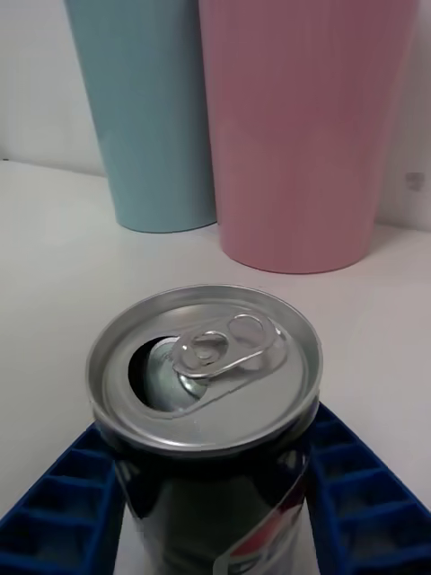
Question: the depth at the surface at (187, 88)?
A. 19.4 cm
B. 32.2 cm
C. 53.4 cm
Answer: B. 32.2 cm

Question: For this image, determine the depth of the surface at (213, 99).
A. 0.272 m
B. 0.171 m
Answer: A. 0.272 m

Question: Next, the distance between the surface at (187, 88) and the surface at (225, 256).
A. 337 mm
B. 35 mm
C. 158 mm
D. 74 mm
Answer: C. 158 mm

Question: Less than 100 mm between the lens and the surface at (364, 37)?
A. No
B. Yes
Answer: A. No

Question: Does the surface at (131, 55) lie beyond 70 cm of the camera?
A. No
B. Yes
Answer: A. No

